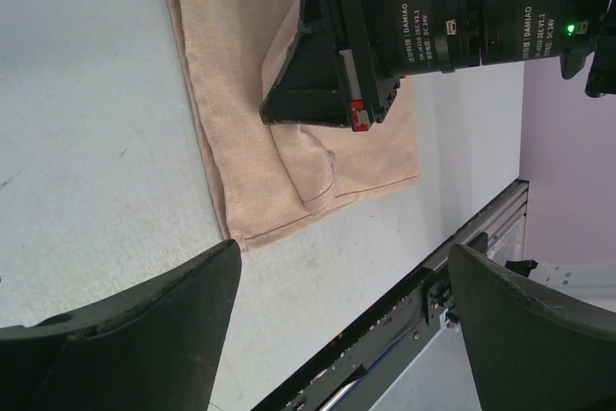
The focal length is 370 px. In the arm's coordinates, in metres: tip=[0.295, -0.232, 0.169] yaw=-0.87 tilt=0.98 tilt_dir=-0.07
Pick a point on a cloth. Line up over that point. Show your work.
Cloth: pixel (289, 171)
Going straight down, the gripper lands at: (179, 195)
Error right in the image ≈ 0.094 m
Error up in the image ≈ 0.007 m
Image right, in the arm's axes = (cos(yaw), sin(yaw)) = (cos(-0.87), sin(-0.87)) = (0.645, -0.764)
Image up, in the arm's axes = (-sin(yaw), cos(yaw)) = (0.764, 0.645)
Move = error right × image right + error up × image up = 0.094 × (0.645, -0.764) + 0.007 × (0.764, 0.645) = (0.066, -0.067) m
Goal = tip + move = (0.295, -0.232) + (0.066, -0.067) = (0.361, -0.299) m
Length of the move = √(0.066² + (-0.067)²) = 0.094 m
Lined up already (within 0.02 m)? 0.094 ≥ 0.02, so no
